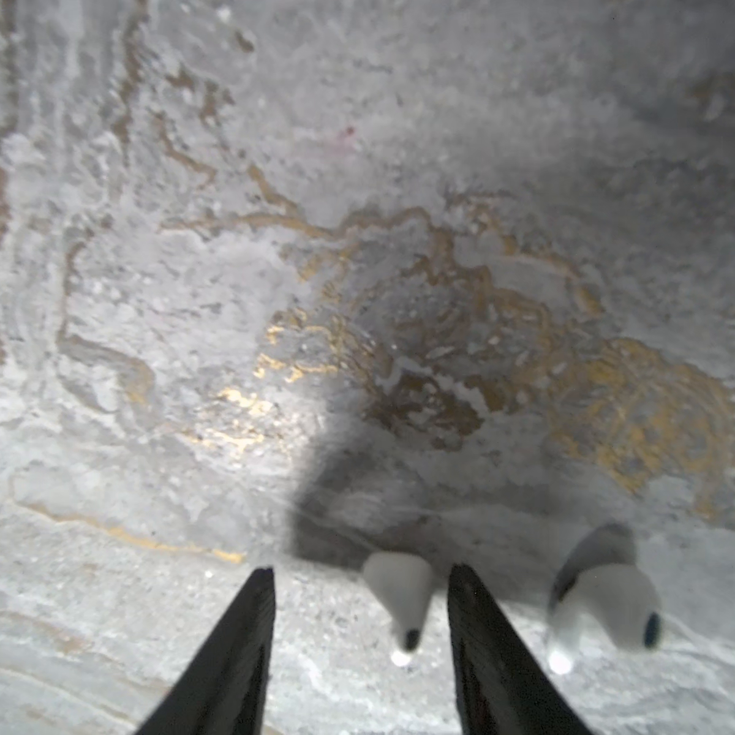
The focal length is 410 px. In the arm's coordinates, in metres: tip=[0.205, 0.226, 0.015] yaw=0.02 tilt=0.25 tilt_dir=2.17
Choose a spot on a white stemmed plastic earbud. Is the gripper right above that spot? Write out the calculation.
White stemmed plastic earbud: at (401, 577)
Going straight down, the gripper lands at: (369, 581)
Error right in the picture ~ 0.008 m
Error up in the picture ~ 0.002 m
Picture right, in the arm's axes = (cos(yaw), sin(yaw)) = (cos(0.02), sin(0.02)) = (1.000, 0.020)
Picture up, in the arm's axes = (-sin(yaw), cos(yaw)) = (-0.020, 1.000)
Move = error right * picture right + error up * picture up = 0.008 * (1.000, 0.020) + 0.002 * (-0.020, 1.000) = (0.008, 0.002) m
New position = tip + move = (0.205, 0.226) + (0.008, 0.002) = (0.213, 0.228) m
Length of the move = sqrt(0.008**2 + 0.002**2) = 0.008 m
Lined up (within 0.02 m)? 0.008 < 0.02, so yes
